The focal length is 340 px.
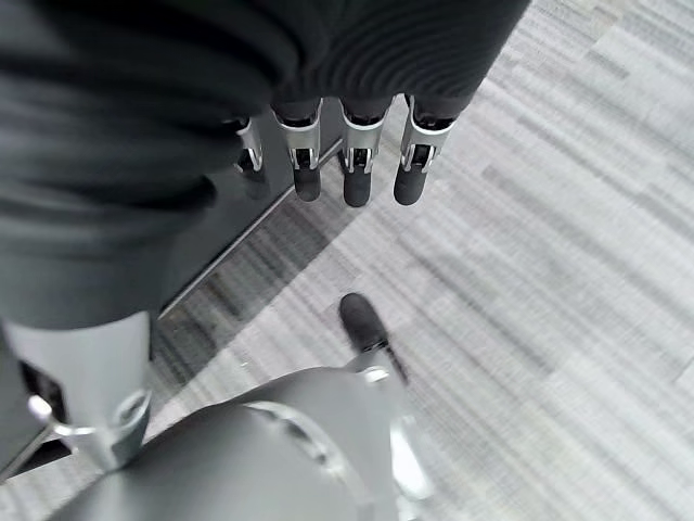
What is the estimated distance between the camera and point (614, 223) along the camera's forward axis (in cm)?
56.2

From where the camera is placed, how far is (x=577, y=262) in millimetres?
557

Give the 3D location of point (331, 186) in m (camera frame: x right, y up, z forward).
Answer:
(0.001, 0.177, 0.667)

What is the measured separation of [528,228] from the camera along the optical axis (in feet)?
1.910

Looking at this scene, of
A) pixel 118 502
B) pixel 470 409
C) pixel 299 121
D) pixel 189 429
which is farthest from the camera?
pixel 470 409

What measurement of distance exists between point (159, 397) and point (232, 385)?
14.4 cm

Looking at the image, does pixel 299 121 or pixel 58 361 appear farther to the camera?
pixel 299 121

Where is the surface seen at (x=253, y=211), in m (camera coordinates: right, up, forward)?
(-0.090, 0.076, 0.397)

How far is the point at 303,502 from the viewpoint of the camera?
10.5 cm

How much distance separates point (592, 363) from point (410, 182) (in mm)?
540

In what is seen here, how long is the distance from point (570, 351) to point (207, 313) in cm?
61.7

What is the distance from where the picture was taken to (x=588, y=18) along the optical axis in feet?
2.176

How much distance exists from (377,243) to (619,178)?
16.36 inches

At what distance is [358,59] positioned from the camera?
75mm

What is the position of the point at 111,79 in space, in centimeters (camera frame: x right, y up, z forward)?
(-3.1, 2.8, 4.9)

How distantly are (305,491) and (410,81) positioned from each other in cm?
12.1

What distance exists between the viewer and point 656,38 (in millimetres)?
629

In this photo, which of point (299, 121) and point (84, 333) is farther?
point (299, 121)

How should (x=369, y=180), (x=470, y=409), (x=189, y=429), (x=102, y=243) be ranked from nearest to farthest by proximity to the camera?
(x=102, y=243)
(x=189, y=429)
(x=369, y=180)
(x=470, y=409)

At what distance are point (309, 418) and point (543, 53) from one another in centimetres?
83.0

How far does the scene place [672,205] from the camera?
0.553 meters

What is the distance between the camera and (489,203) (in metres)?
0.605

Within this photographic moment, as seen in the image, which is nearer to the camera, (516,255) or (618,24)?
(516,255)
